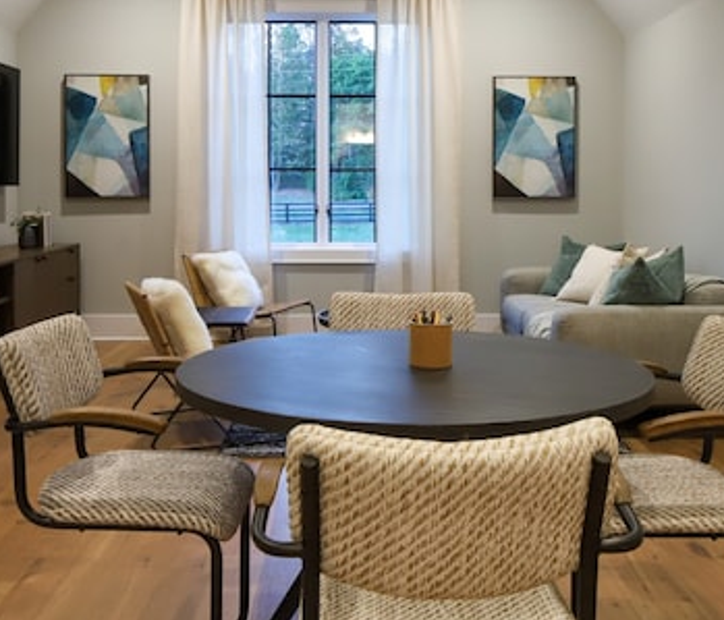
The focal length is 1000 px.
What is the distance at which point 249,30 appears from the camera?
7.53m

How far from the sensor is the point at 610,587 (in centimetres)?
296

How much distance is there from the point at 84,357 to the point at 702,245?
4.31 metres

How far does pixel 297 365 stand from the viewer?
2.34 m

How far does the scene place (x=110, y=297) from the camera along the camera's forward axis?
7774mm

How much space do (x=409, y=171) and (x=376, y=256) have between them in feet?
2.26

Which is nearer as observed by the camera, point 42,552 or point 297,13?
point 42,552

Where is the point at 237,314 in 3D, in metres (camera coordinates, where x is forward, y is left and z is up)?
(5.61, 0.69, -0.02)

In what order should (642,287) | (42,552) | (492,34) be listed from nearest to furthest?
(42,552) → (642,287) → (492,34)

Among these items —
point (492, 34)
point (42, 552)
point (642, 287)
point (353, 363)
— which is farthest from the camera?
point (492, 34)

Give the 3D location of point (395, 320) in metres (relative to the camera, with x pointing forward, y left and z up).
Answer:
(3.35, -0.11, -0.03)

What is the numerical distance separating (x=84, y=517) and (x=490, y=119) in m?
6.01

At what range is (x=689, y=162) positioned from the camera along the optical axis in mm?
6186

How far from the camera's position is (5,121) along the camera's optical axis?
665cm

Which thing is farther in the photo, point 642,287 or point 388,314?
point 642,287

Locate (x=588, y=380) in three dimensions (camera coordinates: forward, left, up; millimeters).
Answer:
(2195, -498, -155)

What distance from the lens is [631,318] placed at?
4787mm

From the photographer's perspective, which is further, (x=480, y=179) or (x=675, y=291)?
(x=480, y=179)

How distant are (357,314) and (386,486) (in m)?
1.97

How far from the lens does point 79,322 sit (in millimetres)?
2647

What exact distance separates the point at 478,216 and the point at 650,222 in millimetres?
1336

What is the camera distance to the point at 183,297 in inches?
170

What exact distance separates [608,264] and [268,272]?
267cm
